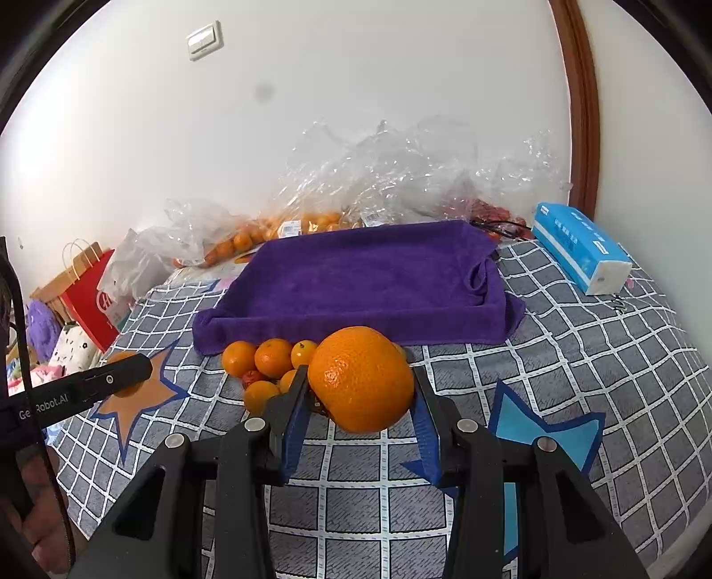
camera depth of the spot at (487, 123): 42.6 cm
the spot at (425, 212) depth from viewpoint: 42.5 cm
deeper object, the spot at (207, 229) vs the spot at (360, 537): the spot at (207, 229)
